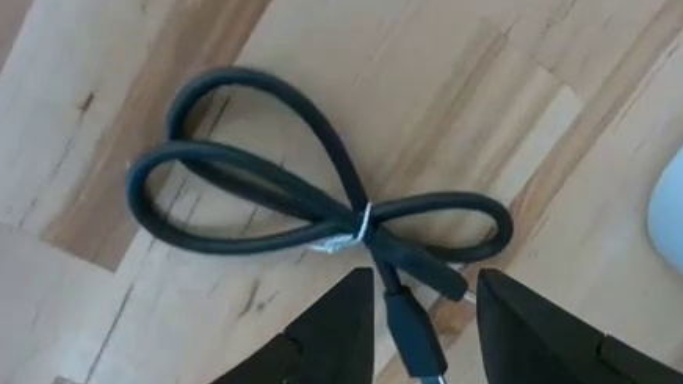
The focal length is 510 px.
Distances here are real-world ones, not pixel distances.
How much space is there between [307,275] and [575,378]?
0.10m

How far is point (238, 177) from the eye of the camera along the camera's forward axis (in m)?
0.14

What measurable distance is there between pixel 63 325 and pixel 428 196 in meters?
0.11

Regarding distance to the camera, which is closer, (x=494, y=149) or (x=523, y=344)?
(x=523, y=344)

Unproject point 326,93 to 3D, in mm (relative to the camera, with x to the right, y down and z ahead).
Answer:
(-4, -26, 137)

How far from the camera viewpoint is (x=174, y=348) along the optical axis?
0.16 meters

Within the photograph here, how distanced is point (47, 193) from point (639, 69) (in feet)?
0.55

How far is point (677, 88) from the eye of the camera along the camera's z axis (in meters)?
0.15

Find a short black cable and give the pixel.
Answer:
(312, 213)

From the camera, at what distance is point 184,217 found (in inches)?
5.67

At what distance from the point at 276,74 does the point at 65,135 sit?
5.6 centimetres

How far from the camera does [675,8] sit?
0.14 m

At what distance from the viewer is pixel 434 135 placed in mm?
144

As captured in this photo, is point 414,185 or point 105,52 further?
point 414,185

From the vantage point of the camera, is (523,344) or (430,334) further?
(430,334)

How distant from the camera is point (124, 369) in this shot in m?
0.16

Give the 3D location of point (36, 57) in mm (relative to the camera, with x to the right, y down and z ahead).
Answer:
(-72, -32, 127)

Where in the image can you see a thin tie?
(353, 229)

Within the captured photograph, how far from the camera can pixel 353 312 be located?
81mm
